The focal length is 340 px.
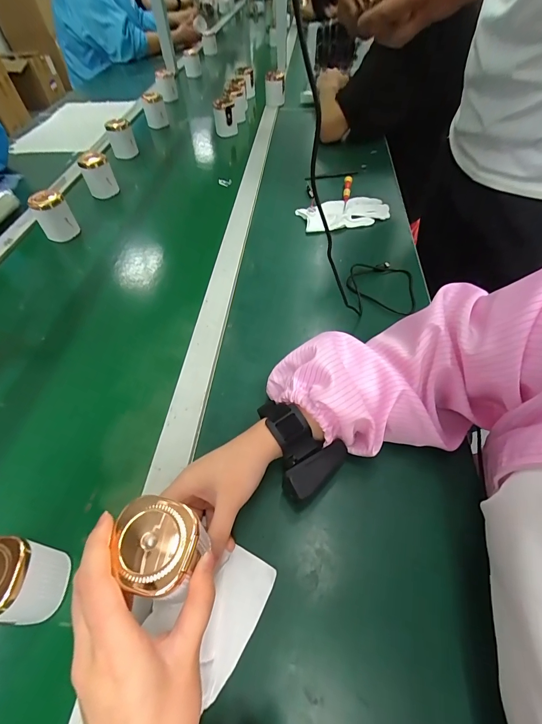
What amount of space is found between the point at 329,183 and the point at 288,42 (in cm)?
66.6

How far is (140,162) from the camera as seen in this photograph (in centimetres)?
90.1

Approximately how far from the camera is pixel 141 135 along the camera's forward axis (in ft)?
3.091

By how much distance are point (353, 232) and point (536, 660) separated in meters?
0.584

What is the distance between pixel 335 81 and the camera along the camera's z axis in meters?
0.879

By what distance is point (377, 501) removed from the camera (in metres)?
0.339

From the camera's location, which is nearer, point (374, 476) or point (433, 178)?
point (374, 476)

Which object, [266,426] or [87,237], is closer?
[266,426]

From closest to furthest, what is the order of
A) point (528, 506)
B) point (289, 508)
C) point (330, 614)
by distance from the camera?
point (528, 506) → point (330, 614) → point (289, 508)

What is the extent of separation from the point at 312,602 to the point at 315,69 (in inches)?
54.62

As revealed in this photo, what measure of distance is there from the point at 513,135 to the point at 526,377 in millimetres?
506

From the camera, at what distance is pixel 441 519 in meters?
0.327

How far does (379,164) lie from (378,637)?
81.3 centimetres

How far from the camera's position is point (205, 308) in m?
0.510

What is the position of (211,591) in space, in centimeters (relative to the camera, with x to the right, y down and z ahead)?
(-3.8, 14.5, 21.6)

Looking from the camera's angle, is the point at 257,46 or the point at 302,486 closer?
the point at 302,486

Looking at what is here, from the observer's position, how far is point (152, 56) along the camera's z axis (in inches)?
56.10

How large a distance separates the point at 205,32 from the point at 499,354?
1.706 m

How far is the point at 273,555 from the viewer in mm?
309

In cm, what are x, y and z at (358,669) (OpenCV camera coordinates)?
(6.8, 23.9, 26.5)

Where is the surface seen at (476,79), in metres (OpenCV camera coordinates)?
(0.306, -0.421, 0.508)

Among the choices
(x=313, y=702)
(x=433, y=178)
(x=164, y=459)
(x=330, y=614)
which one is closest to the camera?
(x=313, y=702)

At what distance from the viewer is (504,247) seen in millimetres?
626
